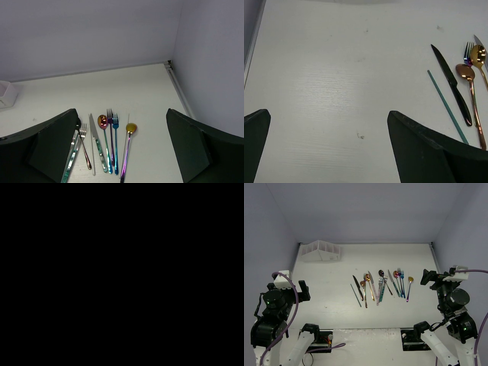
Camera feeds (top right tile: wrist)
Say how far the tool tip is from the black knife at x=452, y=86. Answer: around 43.7 cm
